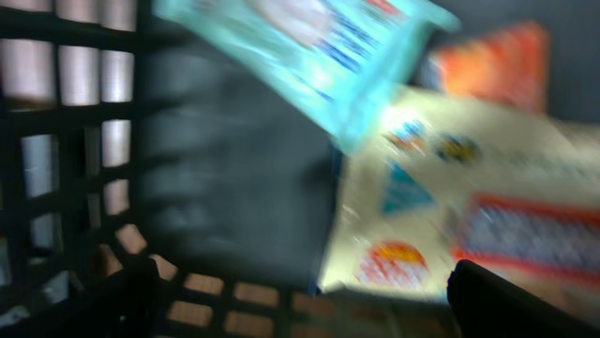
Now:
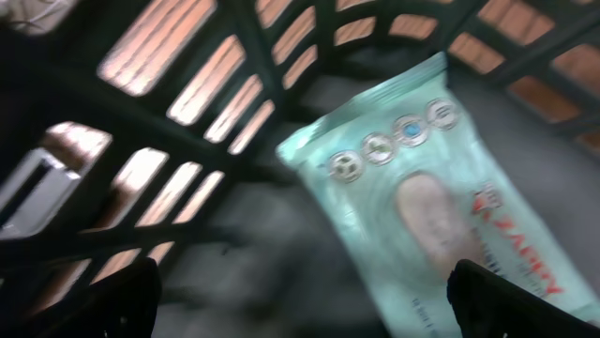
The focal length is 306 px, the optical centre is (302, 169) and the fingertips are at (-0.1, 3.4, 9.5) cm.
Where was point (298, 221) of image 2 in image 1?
[212, 66]
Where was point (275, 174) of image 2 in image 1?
[170, 35]
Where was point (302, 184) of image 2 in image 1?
[191, 31]
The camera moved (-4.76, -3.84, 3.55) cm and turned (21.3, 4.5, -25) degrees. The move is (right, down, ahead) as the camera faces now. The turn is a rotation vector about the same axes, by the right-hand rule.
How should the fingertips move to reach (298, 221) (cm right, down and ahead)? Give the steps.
In image 1: (212, 66)
Lens distortion: small
Without the rotation = (212, 66) rotated by (-21.3, -4.5, 25) degrees = (219, 148)
Disparity in x = 219 - 298 = -79 px
Pixels from centre = 219 - 302 = -83 px
Depth = (focal length * move right - pixels from centre * move ahead) / disparity = (306 * (-4.76) - (-83) * 3.55) / (-79) = (-1456.56 - (-294.65)) / (-79) = -1161.91 / (-79) = 14.7 cm
Right of the camera = (x - centre x) * depth / focal length = (298 - 302) * 14.7 / 306 = -0.2 cm
Down from the camera = (y - centre y) * depth / focal length = (221 - 169) * 14.7 / 306 = 2.5 cm
Offset = (right, down, depth) - fingertips = (-0.2, 2.5, 14.7) - (-0.1, 3.4, 9.5) = (-0.1, -0.9, 5.2) cm
Would closing now pinch that exact spot? no
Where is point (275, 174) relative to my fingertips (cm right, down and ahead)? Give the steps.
In image 1: (170, 35)
Lens distortion: small
Without the rotation = (170, 35) rotated by (-21.3, -4.5, 25) degrees = (199, 108)
Disparity in x = 199 - 275 = -76 px
Pixels from centre = 199 - 302 = -103 px
Depth = (focal length * move right - pixels from centre * move ahead) / disparity = (306 * (-4.76) - (-103) * 3.55) / (-76) = (-1456.56 - (-365.65)) / (-76) = -1090.91 / (-76) = 14.4 cm
Right of the camera = (x - centre x) * depth / focal length = (275 - 302) * 14.4 / 306 = -1.3 cm
Down from the camera = (y - centre y) * depth / focal length = (174 - 169) * 14.4 / 306 = 0.2 cm
Offset = (right, down, depth) - fingertips = (-1.3, 0.2, 14.4) - (-0.1, 3.4, 9.5) = (-1.2, -3.2, 4.9) cm
Would closing now pinch that exact spot? no
